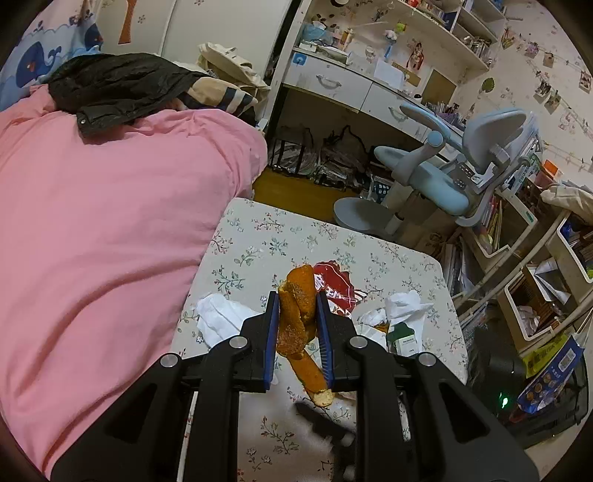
When the point at <143, 188> and the point at <348, 275> are compared by distance to the camera, the closer is the point at <143, 188>.
From the look of it, the point at <366, 309> is 345 millimeters from the camera.
Measured from the camera, the closer of the point at <170, 210> and the point at <161, 115> is the point at <170, 210>.
Seen from the camera, the point at <377, 172> lies at a depth of 1531 millimeters.
From the lens, the point at <304, 375> is about 231 millimeters away.
From the point at <377, 172> to the point at <304, 375> it is 1564 millimeters.
From the point at <161, 115> to the point at <143, 188> it is 274 millimeters.
The real-world distance between the point at <348, 275> and the point at <366, 309> is approximately 67 millimeters.
